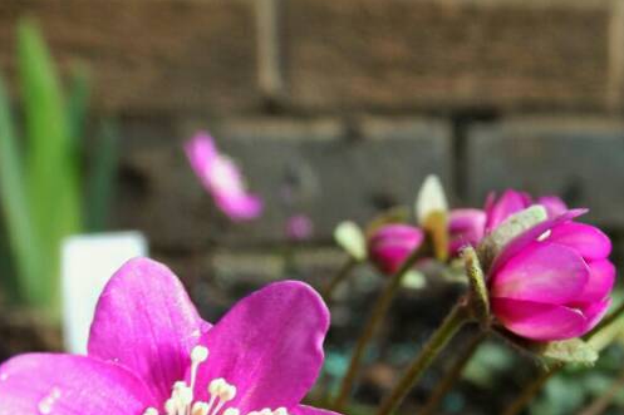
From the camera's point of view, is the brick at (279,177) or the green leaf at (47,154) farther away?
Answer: The brick.
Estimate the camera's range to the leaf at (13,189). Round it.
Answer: 74 cm.
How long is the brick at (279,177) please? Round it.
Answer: 20 cm.
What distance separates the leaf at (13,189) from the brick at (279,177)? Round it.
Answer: 19 cm.
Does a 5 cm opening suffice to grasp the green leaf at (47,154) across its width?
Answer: Yes.
